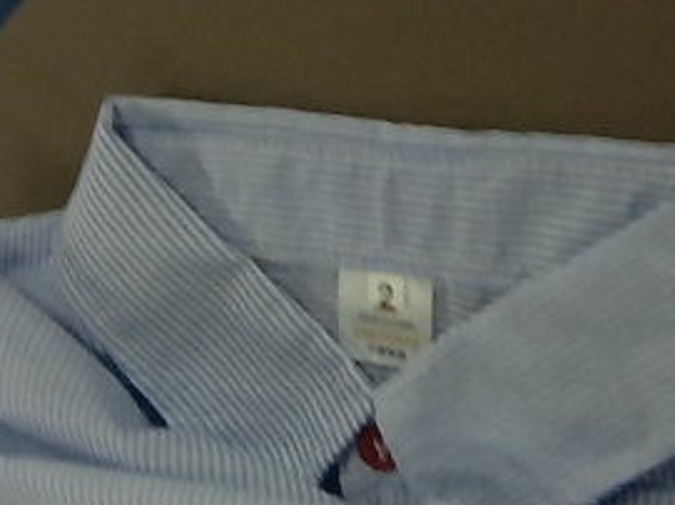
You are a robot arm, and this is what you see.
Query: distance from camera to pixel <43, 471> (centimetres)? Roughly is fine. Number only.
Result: 32
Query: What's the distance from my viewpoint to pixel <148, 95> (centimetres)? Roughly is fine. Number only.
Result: 31
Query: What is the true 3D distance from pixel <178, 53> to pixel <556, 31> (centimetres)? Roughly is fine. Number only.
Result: 10
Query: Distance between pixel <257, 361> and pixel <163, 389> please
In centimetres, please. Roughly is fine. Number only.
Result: 3
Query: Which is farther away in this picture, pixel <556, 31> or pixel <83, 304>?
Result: pixel <83, 304>
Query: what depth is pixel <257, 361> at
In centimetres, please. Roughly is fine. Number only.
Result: 31
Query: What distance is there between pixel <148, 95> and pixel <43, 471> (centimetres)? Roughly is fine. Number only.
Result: 10
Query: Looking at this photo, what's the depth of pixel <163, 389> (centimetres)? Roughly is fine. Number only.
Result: 31
